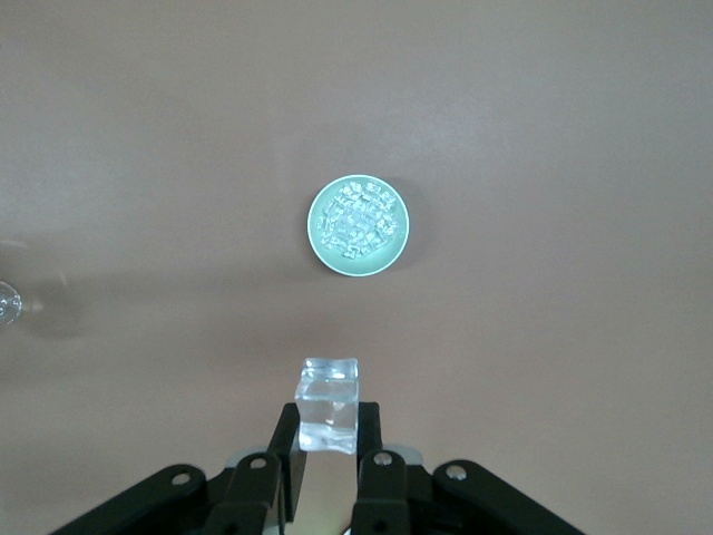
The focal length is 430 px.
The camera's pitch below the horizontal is 80°.
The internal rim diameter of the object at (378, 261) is 0.126m.
